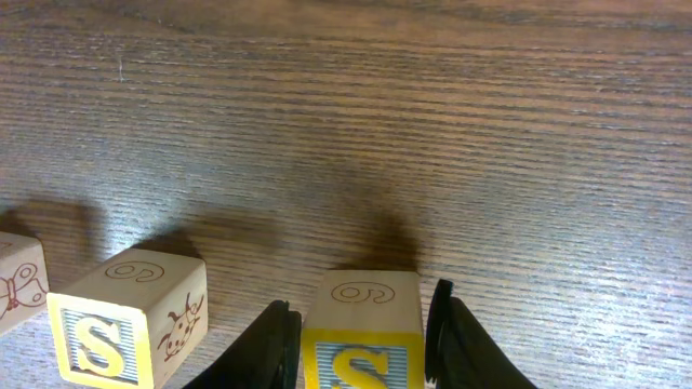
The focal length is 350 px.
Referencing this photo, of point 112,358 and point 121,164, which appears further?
point 121,164

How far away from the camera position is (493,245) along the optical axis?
105 millimetres

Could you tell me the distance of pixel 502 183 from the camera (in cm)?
10.1

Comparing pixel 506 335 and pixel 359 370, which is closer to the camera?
pixel 359 370

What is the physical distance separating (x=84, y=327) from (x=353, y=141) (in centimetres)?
9.2

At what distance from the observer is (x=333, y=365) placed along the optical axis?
0.280 ft

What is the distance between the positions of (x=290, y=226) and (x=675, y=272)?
0.372ft

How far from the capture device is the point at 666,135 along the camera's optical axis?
9.1 cm

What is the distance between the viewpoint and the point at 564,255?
103 millimetres

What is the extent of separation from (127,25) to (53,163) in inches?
2.24

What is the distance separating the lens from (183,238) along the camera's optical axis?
12.1 centimetres

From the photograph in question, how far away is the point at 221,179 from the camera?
0.114 meters

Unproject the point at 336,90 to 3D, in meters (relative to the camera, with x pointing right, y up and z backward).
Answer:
(-0.002, 0.030, -0.101)

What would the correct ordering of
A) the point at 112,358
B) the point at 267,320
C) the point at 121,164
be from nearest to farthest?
the point at 267,320 < the point at 112,358 < the point at 121,164

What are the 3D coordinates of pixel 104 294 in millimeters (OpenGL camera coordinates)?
(-66, -28, -97)

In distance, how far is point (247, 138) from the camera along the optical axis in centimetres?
10.9

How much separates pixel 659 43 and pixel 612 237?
51mm

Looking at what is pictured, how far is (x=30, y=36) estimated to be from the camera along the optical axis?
11.2cm

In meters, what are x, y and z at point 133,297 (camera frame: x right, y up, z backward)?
(-0.058, -0.029, -0.097)

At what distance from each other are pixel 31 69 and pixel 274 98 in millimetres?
83

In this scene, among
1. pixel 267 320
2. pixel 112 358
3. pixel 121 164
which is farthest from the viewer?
pixel 121 164
